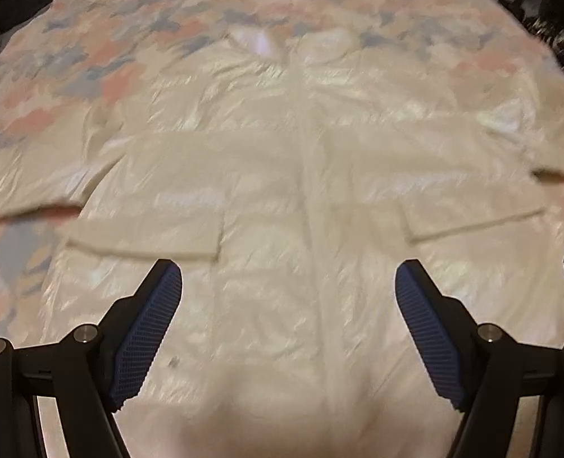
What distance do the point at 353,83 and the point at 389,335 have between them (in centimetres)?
36.7

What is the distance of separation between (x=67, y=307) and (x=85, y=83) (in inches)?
19.27

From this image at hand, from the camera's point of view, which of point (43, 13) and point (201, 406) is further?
point (43, 13)

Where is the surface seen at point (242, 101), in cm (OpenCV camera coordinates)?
(-5.6, -17.5, 45.7)

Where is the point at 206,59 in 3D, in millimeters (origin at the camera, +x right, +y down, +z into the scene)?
(-128, -276, 515)

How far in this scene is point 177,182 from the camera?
14.71 inches

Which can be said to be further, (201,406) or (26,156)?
(26,156)

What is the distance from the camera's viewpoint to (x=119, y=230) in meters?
0.33

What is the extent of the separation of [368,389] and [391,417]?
3.2cm

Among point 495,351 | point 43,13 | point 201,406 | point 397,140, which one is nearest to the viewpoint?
point 495,351

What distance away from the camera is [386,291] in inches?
11.62

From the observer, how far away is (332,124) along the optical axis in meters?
0.42

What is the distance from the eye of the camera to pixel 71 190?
407mm

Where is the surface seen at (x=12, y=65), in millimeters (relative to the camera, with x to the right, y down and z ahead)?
(-754, -405, 660)

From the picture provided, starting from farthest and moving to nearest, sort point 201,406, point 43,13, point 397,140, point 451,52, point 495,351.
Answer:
point 43,13 → point 451,52 → point 397,140 → point 201,406 → point 495,351

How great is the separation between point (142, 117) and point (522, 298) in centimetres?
53.3

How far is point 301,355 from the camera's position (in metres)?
0.27

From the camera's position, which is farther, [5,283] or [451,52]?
[451,52]

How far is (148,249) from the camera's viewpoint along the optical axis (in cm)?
31.7

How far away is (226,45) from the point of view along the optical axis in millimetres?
520

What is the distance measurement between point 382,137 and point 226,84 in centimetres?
24.6

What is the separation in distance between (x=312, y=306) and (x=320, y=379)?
6.4 centimetres

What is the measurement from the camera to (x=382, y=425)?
235 mm
